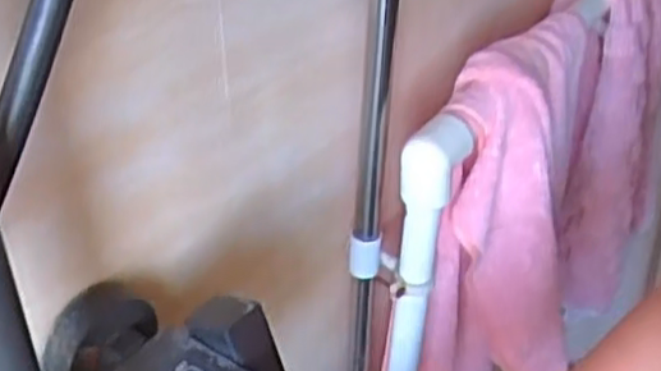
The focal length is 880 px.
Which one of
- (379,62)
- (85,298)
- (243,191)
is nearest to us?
(85,298)

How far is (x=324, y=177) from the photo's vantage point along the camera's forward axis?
24.65 inches

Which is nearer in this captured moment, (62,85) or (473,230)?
(62,85)

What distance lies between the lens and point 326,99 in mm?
598

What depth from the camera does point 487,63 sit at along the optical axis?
0.635 meters

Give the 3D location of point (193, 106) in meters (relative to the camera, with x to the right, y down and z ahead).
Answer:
(-0.073, -0.042, 0.474)

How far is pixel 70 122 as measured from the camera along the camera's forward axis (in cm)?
41.5

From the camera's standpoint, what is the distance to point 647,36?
0.780m

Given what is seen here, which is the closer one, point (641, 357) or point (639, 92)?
point (641, 357)

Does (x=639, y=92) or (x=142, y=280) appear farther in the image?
(x=639, y=92)

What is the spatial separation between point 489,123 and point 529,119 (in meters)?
0.037

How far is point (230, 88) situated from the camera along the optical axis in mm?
502

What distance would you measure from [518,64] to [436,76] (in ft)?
0.370

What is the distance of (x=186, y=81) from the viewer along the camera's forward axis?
46.4 cm

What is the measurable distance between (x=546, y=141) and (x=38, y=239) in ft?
1.234

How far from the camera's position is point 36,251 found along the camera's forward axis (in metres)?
0.430

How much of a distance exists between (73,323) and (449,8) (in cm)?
42.5

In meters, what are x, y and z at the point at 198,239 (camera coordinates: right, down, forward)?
(-0.076, 0.031, 0.516)

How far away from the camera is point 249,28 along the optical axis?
504 mm

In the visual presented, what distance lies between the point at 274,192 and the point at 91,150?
167mm

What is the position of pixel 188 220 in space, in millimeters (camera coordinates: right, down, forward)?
(-79, 20, 500)

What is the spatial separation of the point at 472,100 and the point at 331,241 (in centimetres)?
14.9

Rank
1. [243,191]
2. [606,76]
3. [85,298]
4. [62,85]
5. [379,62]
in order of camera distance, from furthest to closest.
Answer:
1. [606,76]
2. [379,62]
3. [243,191]
4. [85,298]
5. [62,85]
